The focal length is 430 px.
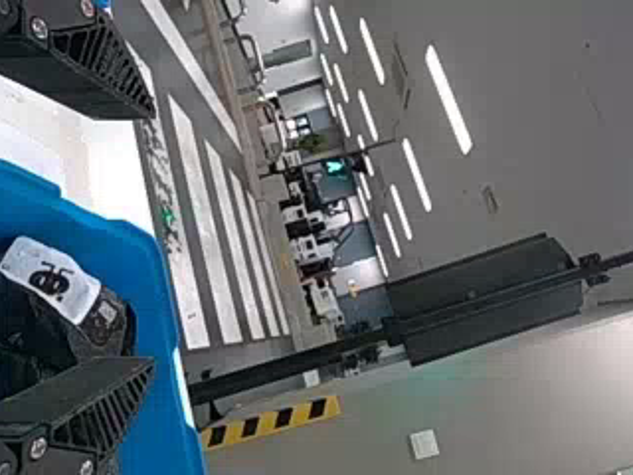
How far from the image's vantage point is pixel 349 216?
8.68 m

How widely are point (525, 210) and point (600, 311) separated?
138.2 cm

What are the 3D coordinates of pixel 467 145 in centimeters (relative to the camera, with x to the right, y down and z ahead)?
(158.7, -96.8, 452.3)

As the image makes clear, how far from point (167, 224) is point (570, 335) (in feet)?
8.04

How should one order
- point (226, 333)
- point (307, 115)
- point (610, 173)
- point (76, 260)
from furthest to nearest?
1. point (307, 115)
2. point (226, 333)
3. point (610, 173)
4. point (76, 260)

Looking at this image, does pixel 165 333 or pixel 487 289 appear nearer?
pixel 165 333

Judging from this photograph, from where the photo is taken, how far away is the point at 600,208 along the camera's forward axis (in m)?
2.79

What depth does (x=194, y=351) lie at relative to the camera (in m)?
2.67

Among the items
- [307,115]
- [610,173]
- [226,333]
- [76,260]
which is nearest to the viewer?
[76,260]

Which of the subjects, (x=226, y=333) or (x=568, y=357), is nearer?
(x=568, y=357)

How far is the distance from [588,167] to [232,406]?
9.177 feet

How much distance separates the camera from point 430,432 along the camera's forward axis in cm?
220.4

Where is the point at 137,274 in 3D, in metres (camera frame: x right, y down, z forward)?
(-0.185, 0.038, 0.441)

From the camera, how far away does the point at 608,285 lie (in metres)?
2.86

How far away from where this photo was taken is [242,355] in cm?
366.6

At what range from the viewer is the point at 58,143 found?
18.47 inches

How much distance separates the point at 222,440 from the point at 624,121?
2815 mm

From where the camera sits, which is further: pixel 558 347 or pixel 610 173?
pixel 610 173

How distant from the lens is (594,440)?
2.12 m

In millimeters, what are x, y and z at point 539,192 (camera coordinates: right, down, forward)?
(1788, -358, 3463)

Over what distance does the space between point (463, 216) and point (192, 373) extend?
385.8 centimetres

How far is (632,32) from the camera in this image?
2.17 metres

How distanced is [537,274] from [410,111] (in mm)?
4805
